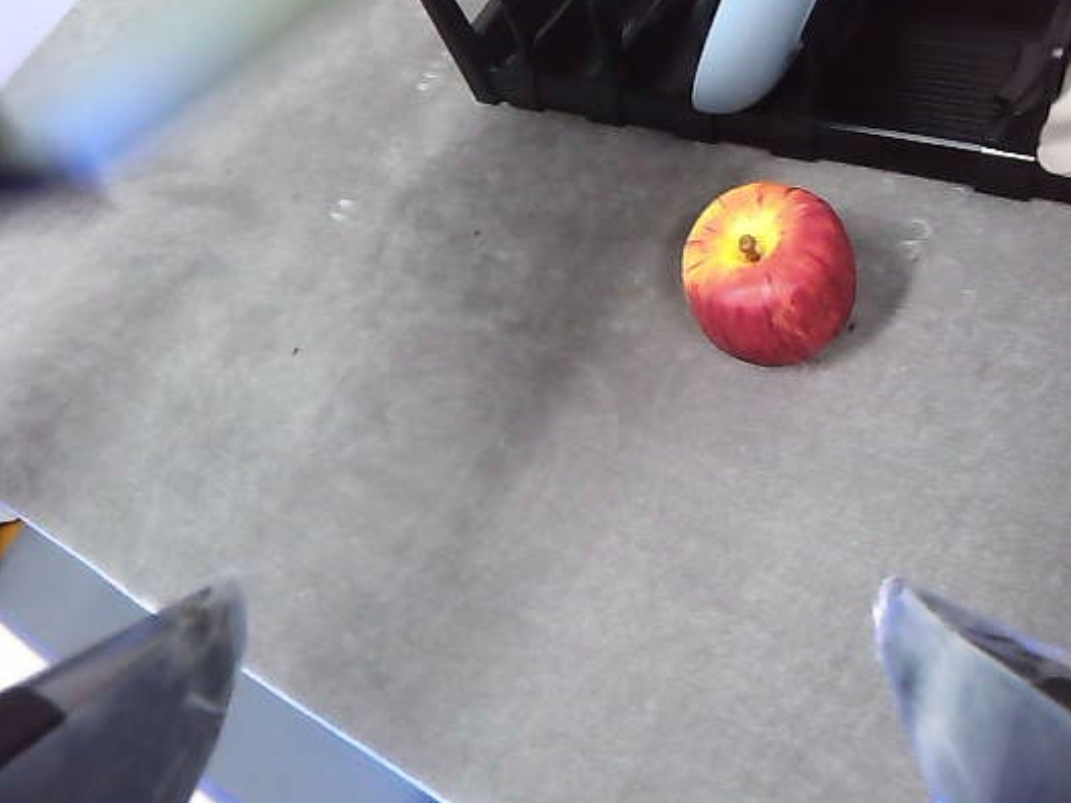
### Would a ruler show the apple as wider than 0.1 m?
nope

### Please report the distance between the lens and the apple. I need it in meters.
In this image, the depth of the apple is roughly 0.356 m.

